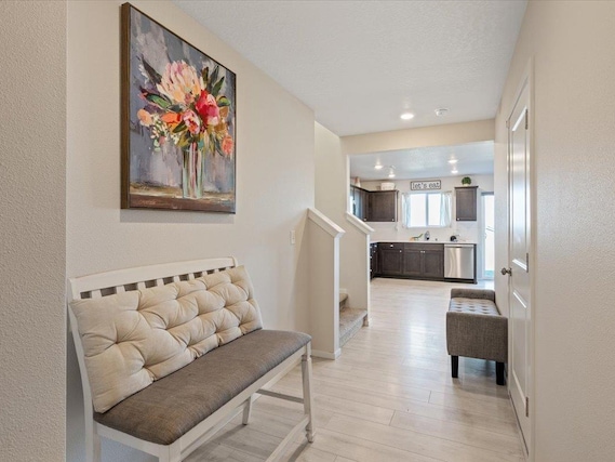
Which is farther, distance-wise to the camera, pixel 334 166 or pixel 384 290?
pixel 384 290

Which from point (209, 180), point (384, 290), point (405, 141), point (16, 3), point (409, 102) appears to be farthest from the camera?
point (384, 290)

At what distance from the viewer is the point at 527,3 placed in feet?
6.20

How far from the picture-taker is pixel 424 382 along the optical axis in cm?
282

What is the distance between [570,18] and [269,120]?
196 cm

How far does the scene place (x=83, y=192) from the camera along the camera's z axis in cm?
141

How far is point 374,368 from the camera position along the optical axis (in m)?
3.09

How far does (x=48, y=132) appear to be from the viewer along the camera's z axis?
0.84m

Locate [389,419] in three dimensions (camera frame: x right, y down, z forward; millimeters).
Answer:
(521, 1198, 2278)

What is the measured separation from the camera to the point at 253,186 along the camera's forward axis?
2.55m

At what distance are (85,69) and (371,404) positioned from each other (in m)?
2.51

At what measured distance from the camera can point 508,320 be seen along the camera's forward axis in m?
2.66

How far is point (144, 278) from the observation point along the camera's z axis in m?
1.62

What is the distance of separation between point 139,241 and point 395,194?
7.77 m

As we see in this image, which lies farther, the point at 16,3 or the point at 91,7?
the point at 91,7

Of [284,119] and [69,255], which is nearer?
[69,255]

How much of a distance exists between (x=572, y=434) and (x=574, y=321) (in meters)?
0.36

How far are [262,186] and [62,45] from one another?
1820 mm

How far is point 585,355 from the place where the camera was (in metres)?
1.05

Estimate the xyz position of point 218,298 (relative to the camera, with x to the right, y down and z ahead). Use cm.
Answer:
(-47, 36, 187)

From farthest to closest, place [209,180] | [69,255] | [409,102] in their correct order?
[409,102]
[209,180]
[69,255]

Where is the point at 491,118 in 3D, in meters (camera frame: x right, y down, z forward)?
(1.98, -1.21, 3.89)

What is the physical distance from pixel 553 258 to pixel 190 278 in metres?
1.66
